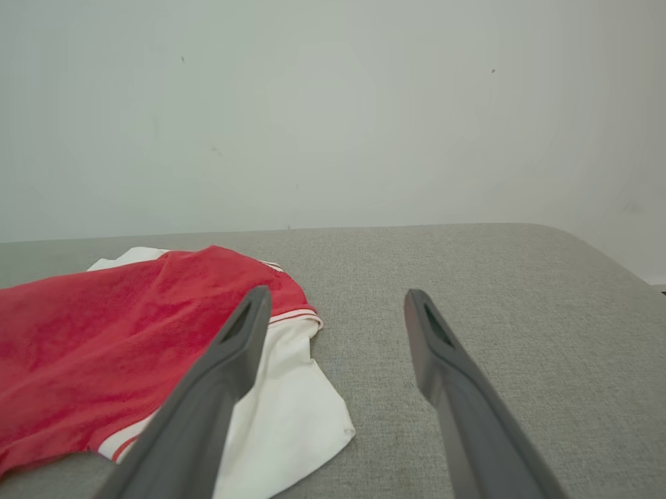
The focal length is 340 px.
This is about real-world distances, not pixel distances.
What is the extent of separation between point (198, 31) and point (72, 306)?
0.531 m

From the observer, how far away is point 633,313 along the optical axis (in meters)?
0.286

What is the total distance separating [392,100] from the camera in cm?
62.3

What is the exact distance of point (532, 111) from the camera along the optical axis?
2.041ft

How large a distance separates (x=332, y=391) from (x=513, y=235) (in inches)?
12.80

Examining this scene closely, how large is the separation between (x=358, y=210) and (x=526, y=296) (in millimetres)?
455

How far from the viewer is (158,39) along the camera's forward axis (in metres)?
0.586

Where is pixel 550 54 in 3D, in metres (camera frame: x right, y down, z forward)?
(0.380, -0.342, 0.578)

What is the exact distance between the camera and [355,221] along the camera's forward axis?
2.421 feet

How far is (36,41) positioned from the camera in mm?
591

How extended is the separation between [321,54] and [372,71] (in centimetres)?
9.4

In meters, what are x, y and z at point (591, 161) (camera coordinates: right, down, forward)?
(0.516, -0.175, 0.662)

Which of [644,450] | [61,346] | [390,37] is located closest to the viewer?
[644,450]

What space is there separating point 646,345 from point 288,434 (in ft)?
0.895

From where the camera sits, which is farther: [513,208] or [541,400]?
[513,208]

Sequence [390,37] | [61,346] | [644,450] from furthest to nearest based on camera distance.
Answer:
[390,37], [61,346], [644,450]

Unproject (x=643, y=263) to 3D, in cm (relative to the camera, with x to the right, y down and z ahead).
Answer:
(73.4, 3.2, 77.6)

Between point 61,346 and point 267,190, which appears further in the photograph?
point 267,190

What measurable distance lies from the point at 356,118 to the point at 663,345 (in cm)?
54.6

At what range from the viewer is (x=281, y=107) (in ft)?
2.082

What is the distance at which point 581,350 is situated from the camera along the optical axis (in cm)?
24.4

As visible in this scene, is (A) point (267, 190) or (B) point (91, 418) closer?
(B) point (91, 418)

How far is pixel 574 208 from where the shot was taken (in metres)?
0.710
